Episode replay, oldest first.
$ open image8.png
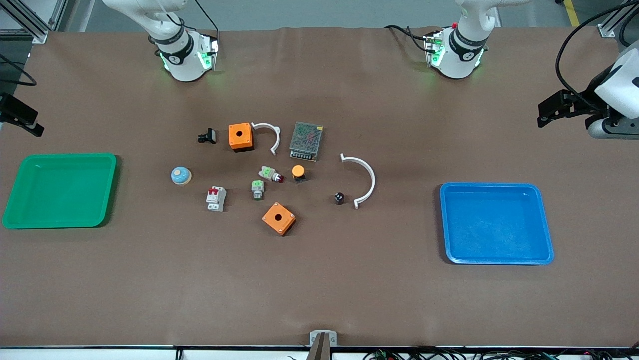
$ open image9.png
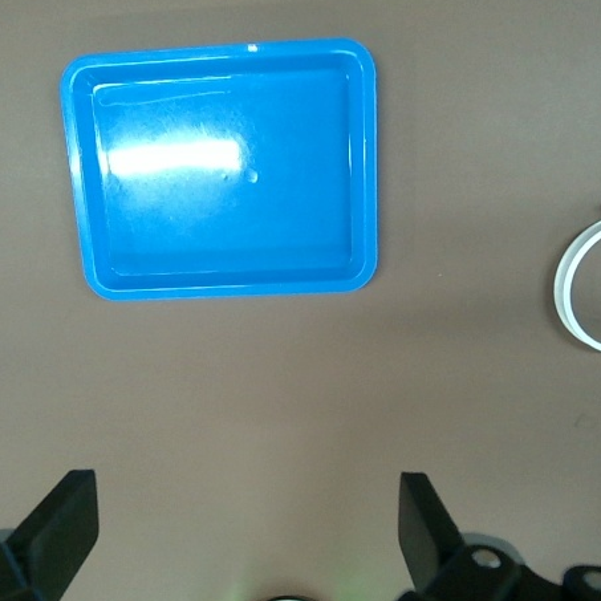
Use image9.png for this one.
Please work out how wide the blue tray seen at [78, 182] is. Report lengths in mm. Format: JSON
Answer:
{"estimate_mm": 334}
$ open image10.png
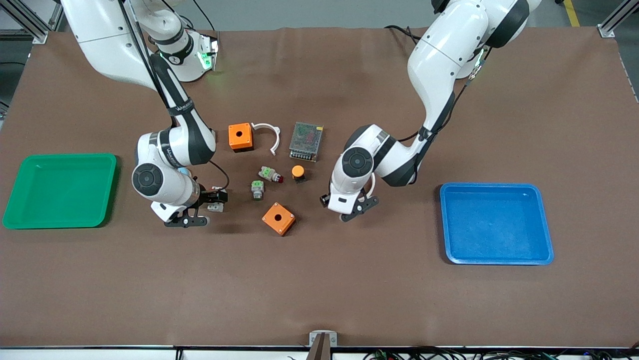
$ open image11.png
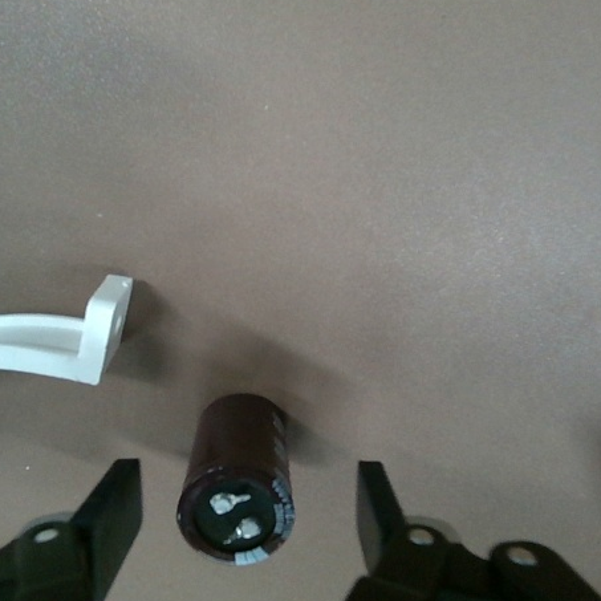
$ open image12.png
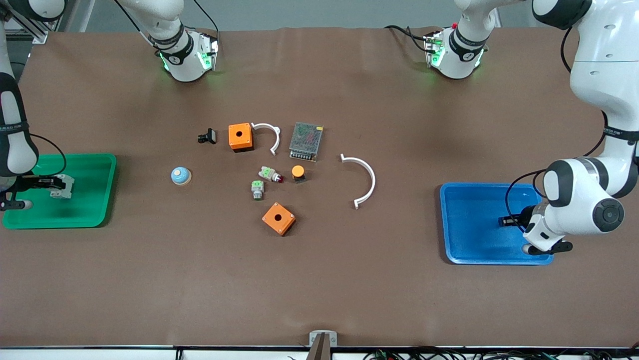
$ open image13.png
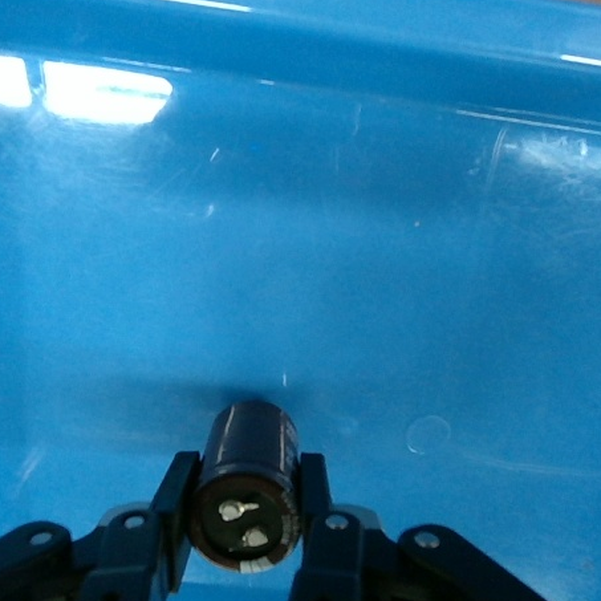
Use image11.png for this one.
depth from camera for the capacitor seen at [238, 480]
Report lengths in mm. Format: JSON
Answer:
{"estimate_mm": 122}
